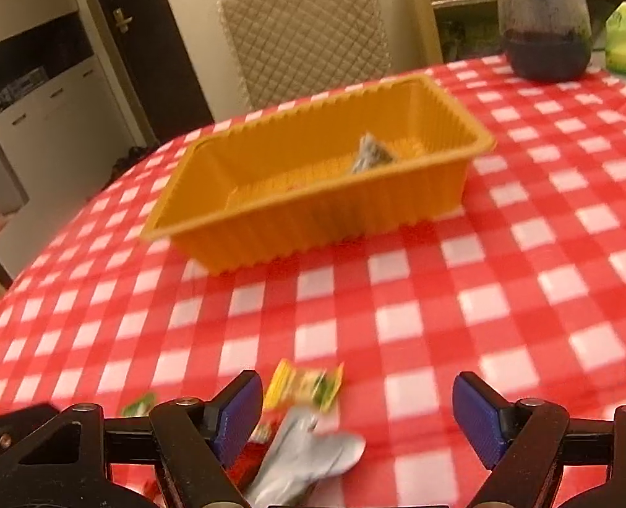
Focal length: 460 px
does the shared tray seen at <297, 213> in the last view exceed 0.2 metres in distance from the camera yes
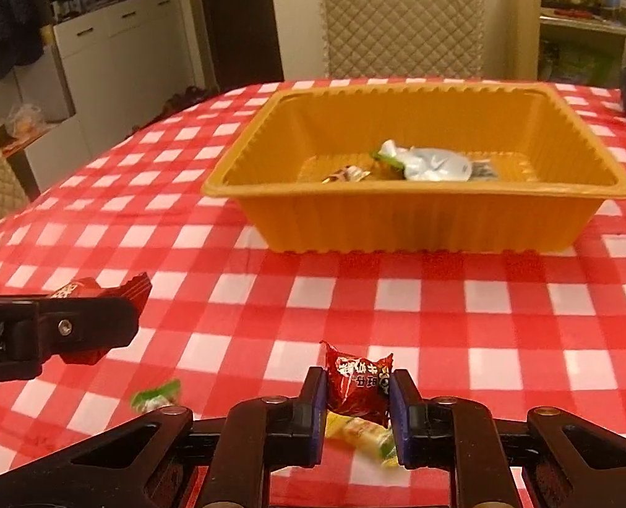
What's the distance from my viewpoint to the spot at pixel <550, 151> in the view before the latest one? around 0.388 metres
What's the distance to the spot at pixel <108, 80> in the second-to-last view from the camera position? around 2.922 metres
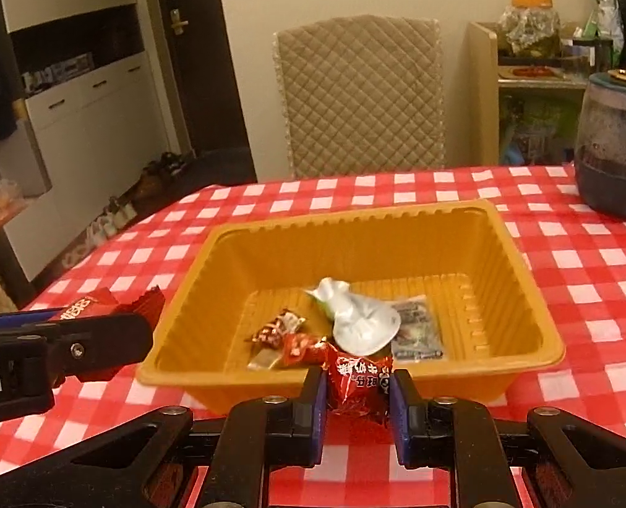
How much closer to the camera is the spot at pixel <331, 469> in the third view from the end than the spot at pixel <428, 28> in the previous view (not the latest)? 0.876 metres
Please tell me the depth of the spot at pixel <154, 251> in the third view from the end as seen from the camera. around 0.459 metres
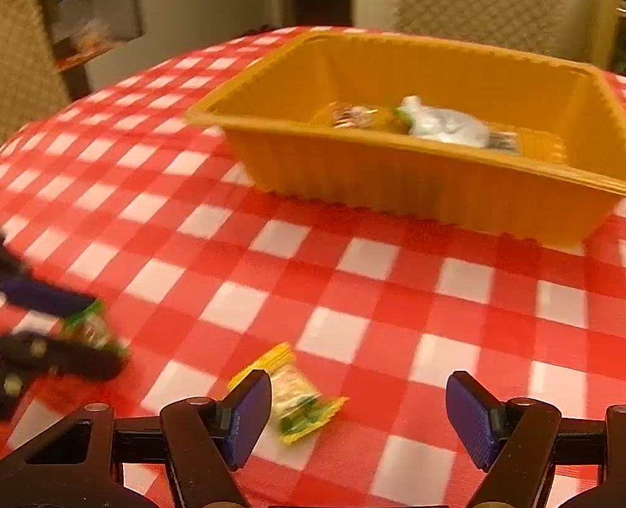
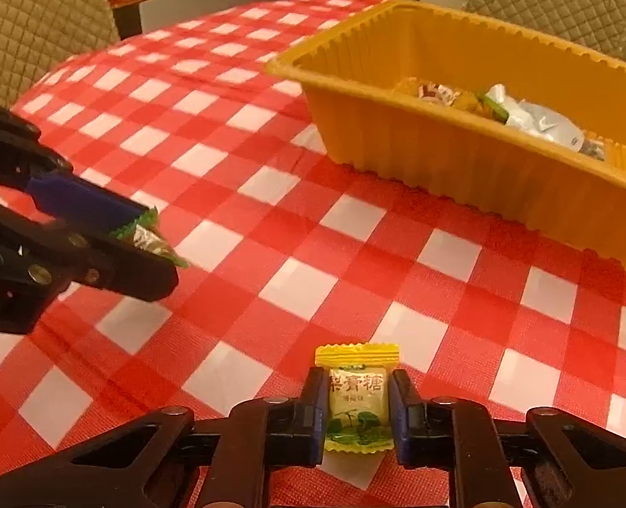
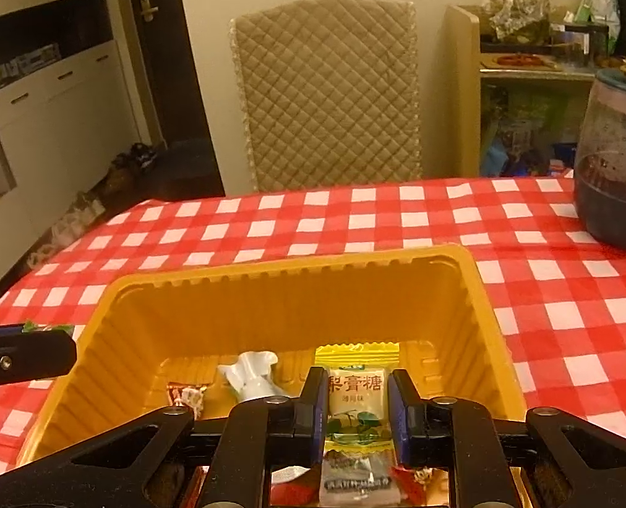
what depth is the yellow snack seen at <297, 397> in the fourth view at around 0.183 metres
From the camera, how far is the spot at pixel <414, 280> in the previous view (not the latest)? around 0.215 metres
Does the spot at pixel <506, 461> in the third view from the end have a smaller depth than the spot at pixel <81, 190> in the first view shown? yes
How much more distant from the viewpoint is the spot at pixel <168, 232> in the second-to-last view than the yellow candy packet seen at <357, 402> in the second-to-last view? around 0.110 metres
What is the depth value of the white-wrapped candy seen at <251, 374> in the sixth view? around 0.298 metres
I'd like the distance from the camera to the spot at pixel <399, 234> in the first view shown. around 0.359 metres
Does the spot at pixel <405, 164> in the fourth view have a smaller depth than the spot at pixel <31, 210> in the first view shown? yes
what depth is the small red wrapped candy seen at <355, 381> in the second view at around 0.133 metres
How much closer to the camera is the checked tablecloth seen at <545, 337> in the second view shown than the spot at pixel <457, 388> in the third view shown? 0.039 metres
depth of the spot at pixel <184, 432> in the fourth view around 0.080 metres
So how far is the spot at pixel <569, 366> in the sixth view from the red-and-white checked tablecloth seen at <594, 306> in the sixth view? around 0.073 metres
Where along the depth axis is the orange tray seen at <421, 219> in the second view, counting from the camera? around 0.282 metres
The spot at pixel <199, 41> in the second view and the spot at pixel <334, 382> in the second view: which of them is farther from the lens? the spot at pixel <199, 41> in the second view
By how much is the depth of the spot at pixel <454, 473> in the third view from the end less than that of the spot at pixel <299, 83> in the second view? 0.501 metres
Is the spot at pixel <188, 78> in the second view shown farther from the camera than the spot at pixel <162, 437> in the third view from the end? yes
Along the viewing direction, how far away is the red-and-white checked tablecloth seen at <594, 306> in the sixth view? around 0.322 metres
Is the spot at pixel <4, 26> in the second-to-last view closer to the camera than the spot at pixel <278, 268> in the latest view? no
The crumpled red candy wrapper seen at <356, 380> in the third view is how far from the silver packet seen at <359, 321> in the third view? around 0.218 metres
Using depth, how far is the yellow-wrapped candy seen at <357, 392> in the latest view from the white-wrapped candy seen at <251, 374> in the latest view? around 0.179 metres
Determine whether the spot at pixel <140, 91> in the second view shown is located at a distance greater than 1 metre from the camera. yes
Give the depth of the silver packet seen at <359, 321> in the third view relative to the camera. around 0.349 metres
